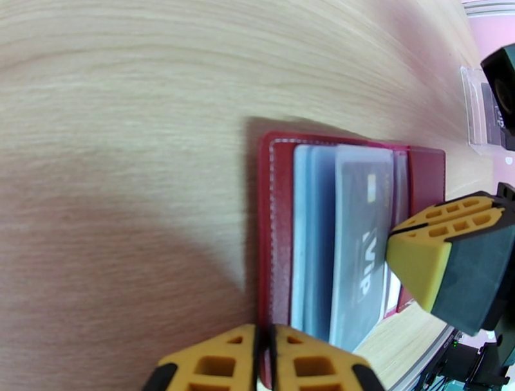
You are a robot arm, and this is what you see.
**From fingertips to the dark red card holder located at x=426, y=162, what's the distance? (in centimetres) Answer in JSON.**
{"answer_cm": 13.4}

